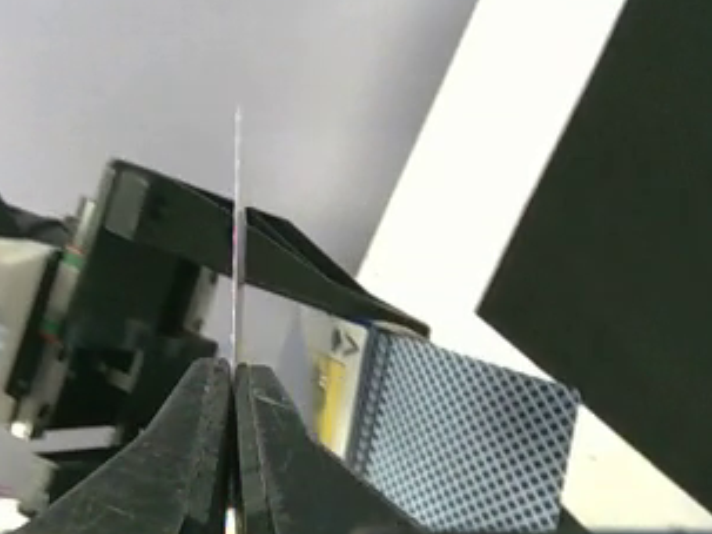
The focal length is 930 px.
1. What distance is the spot at pixel (271, 3) from the camera at? I need it in metres.
roughly 0.763 metres
2. What distance is the spot at pixel (619, 328) from the camera at? I need it in metres.
roughly 0.580 metres
3. What distance is the spot at pixel (520, 398) from the camera at? I need it in metres.
roughly 0.240 metres
